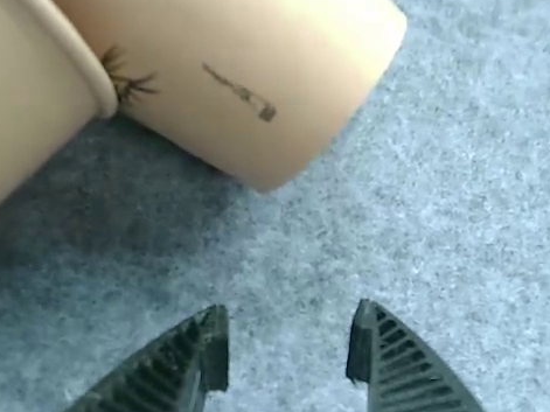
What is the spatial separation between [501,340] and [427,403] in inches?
3.13

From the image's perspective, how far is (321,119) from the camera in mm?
104

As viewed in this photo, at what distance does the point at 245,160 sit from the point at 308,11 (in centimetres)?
3.2

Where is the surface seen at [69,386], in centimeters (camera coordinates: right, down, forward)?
(-4.9, 4.3, 12.3)

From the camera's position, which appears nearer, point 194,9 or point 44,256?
point 194,9

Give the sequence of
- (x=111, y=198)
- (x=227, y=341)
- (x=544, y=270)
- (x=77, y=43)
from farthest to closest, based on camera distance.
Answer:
(x=544, y=270)
(x=111, y=198)
(x=227, y=341)
(x=77, y=43)

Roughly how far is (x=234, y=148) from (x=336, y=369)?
70mm

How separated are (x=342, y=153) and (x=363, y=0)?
0.190ft

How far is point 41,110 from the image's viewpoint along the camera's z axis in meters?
0.088

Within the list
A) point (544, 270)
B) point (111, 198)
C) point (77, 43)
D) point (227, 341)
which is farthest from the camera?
point (544, 270)

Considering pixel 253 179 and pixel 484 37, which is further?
pixel 484 37

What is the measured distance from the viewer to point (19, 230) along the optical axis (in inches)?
4.99

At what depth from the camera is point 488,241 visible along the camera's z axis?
6.63 inches

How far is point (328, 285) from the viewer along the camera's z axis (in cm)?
14.7

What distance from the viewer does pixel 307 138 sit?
0.105m

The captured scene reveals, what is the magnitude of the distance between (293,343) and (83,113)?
0.263ft

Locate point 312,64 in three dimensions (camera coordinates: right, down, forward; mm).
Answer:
(7, -27, 101)

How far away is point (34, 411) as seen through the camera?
0.120 m

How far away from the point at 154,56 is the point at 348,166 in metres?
0.076

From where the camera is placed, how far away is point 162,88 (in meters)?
0.101

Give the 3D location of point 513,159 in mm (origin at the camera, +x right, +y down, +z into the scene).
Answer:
(79, -16, 178)

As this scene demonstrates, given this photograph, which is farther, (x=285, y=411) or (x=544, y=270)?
(x=544, y=270)

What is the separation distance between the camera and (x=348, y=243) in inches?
5.99
